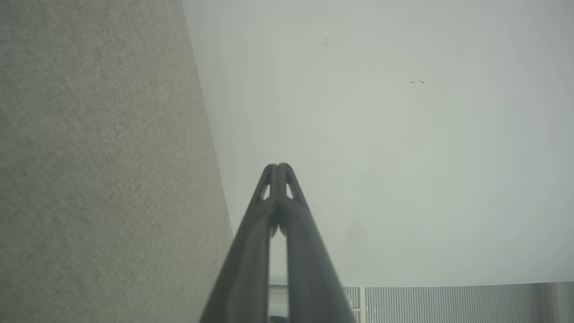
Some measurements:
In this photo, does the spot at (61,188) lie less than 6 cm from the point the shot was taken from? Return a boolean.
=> False
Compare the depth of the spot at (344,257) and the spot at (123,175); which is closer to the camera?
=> The spot at (123,175).
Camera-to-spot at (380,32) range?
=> 50.2 cm.
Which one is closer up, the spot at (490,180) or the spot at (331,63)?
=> The spot at (331,63).
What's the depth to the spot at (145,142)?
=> 20.9 cm.
